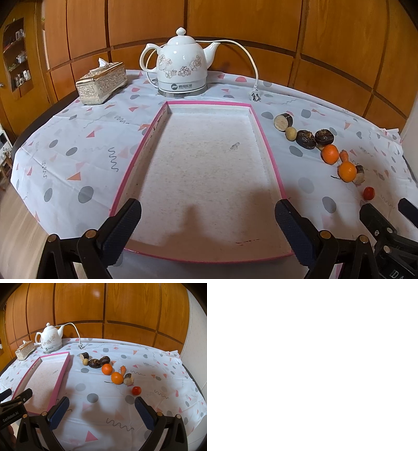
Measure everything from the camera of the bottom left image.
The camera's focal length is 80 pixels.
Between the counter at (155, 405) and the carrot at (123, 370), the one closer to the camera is the counter.
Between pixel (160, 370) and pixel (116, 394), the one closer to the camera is pixel (116, 394).
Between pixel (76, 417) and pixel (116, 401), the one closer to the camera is pixel (76, 417).
